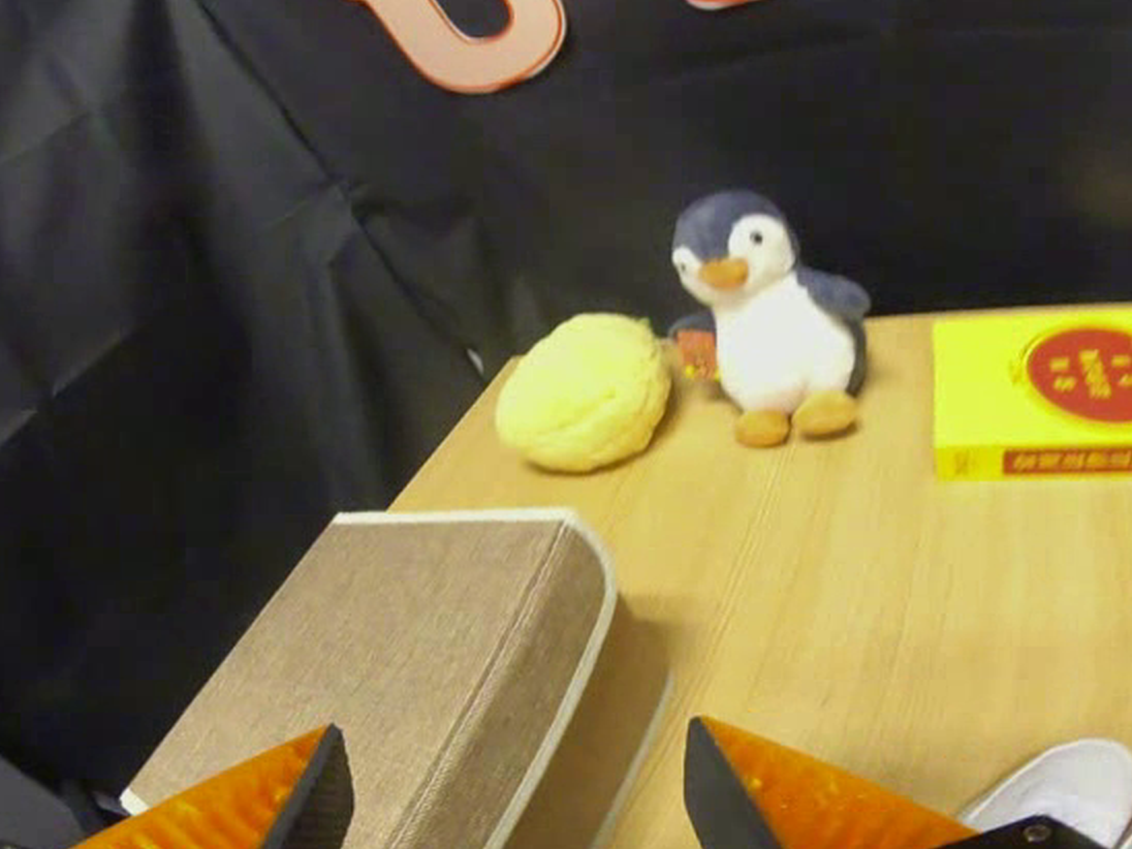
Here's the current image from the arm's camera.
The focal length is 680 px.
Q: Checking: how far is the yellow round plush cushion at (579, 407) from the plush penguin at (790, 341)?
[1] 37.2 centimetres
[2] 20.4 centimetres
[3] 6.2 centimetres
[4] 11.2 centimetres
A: 2
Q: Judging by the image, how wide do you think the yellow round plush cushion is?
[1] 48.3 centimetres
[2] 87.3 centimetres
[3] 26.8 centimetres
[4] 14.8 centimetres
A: 4
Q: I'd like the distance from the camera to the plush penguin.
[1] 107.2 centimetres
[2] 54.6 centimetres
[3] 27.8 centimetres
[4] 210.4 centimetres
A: 2
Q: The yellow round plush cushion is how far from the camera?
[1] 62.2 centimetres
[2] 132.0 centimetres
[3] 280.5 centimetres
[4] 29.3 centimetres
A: 1
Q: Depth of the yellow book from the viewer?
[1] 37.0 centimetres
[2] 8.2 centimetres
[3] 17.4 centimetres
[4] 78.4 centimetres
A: 1
